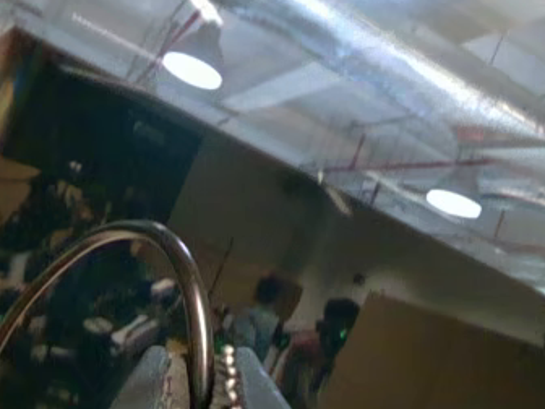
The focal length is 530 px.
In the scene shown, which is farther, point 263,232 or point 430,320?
point 430,320

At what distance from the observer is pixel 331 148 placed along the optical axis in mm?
774

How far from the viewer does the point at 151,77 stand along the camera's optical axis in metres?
0.645

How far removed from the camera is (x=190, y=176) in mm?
683

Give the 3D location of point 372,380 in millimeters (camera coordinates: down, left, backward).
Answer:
(270, -149, -841)

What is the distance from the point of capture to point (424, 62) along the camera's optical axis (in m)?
0.813

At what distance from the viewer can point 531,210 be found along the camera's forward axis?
96.9cm

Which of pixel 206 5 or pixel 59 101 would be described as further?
pixel 206 5

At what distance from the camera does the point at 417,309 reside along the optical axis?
0.869 metres

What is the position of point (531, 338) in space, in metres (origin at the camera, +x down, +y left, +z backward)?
(0.225, -0.430, -0.955)

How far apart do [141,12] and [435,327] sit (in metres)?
0.652

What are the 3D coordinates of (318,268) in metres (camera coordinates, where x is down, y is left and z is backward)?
(0.093, -0.064, -0.788)

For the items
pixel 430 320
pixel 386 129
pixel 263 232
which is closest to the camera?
pixel 263 232

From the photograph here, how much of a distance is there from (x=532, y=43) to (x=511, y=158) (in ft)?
0.616

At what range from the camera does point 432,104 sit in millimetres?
838

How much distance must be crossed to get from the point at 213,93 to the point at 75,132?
0.185m

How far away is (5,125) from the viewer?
0.570 m

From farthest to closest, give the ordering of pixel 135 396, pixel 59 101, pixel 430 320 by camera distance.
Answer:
pixel 430 320 → pixel 59 101 → pixel 135 396

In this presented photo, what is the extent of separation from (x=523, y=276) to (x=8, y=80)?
0.861 m

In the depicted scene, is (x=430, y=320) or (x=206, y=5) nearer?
(x=206, y=5)

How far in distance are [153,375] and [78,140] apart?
582 millimetres

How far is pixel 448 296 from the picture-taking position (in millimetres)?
892

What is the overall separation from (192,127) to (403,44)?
1.130 ft
